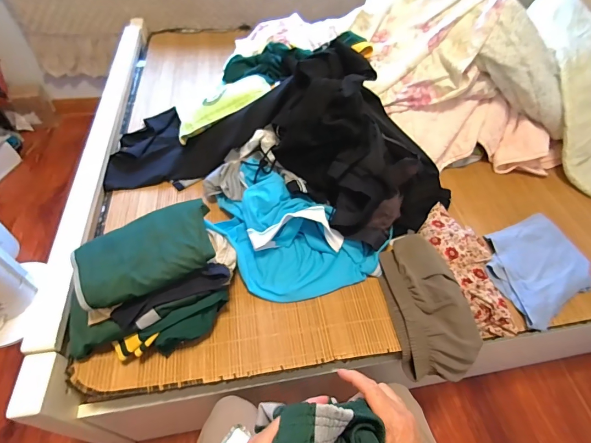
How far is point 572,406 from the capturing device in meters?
1.05

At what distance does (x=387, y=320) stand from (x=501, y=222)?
50.4 cm

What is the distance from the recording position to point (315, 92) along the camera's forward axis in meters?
0.68

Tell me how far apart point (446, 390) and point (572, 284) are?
50.8cm

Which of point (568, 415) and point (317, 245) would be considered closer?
point (317, 245)

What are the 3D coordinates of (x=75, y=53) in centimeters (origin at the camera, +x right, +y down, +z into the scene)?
(-90.1, -69.0, 143.6)

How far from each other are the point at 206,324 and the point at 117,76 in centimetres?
87.5

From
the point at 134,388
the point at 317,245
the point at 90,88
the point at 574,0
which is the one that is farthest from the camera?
the point at 90,88

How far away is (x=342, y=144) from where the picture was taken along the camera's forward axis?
75.9 cm

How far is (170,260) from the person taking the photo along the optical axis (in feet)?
2.04

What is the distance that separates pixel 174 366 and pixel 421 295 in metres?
0.52

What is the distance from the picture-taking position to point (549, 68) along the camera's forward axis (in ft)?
3.05

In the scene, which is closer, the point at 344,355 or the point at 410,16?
the point at 344,355

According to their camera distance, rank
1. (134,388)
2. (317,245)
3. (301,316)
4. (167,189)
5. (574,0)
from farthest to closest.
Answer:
(574,0)
(167,189)
(317,245)
(301,316)
(134,388)

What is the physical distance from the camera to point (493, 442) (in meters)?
0.99

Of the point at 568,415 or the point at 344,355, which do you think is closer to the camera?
the point at 344,355

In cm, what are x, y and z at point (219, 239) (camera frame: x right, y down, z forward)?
(-16.3, 4.0, 74.3)

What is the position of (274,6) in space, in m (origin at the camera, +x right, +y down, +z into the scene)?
(-0.089, -0.913, 1.455)

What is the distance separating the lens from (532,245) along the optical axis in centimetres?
83.1

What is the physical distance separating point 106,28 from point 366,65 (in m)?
1.21

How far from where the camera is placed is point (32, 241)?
1.55 meters

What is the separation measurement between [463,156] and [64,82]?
166.7cm

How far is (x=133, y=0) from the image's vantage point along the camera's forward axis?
4.467 ft
